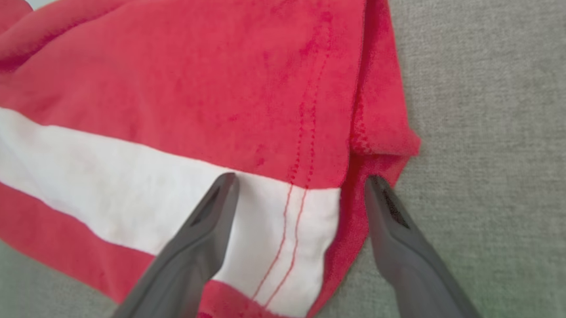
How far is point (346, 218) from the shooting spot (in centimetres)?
10.0

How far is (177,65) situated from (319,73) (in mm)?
51

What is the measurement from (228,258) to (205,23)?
77mm

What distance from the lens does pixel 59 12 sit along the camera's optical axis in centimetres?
14.4

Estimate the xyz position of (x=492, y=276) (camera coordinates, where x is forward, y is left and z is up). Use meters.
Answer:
(0.080, -0.054, -0.030)

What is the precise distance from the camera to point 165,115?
114 mm

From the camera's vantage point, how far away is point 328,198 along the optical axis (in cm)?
9.4

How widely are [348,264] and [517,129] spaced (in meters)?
0.064

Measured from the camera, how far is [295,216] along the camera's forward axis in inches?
3.81

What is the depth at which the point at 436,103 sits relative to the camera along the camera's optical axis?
10.3 centimetres

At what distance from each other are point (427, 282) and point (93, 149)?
0.123 metres

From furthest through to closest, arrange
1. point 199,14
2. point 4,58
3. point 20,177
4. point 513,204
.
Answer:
1. point 4,58
2. point 20,177
3. point 199,14
4. point 513,204

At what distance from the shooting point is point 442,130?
0.099 m

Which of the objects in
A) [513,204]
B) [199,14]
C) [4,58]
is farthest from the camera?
[4,58]

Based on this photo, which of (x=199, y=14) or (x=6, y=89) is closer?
(x=199, y=14)

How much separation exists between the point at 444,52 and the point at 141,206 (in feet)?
0.392

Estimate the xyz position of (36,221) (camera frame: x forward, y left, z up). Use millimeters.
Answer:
(135, 98, -25)

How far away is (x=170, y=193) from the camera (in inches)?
4.46

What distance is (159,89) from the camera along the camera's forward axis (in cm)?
11.4

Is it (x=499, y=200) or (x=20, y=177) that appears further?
(x=20, y=177)

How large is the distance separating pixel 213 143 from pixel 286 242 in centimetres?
4.0

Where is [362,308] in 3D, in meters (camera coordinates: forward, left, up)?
(0.094, -0.023, -0.043)

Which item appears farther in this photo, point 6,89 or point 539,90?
point 6,89
